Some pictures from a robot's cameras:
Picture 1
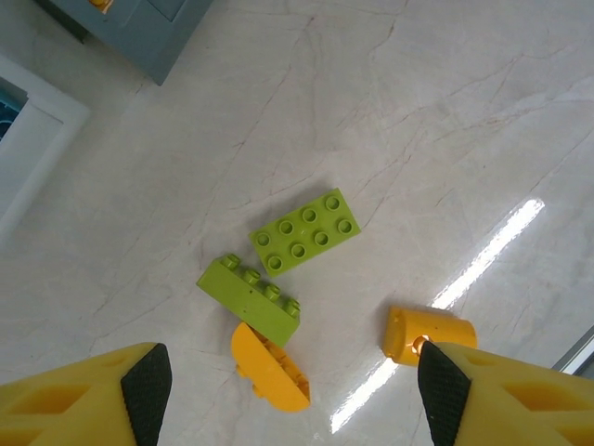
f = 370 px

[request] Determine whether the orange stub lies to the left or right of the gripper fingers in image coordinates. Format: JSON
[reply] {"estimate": "right"}
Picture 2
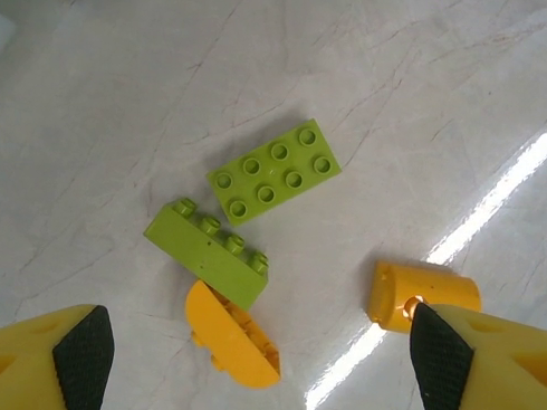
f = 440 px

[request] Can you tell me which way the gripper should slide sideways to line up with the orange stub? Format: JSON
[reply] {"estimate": "right"}
